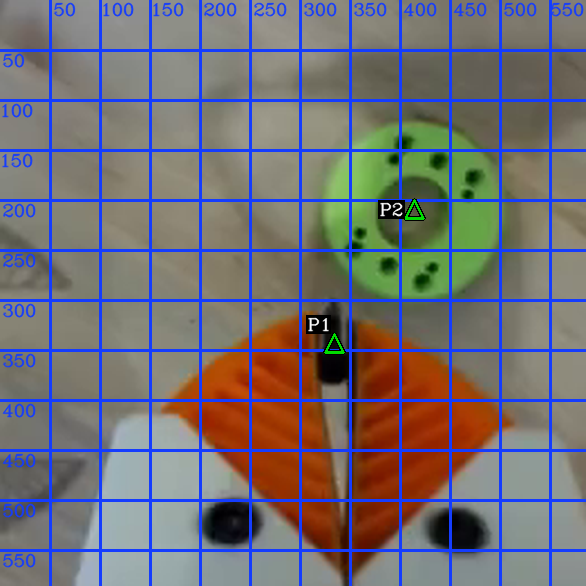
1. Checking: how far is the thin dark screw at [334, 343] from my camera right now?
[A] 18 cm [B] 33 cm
A
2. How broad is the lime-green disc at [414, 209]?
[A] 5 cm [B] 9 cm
B
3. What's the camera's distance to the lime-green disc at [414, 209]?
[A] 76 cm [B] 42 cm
B
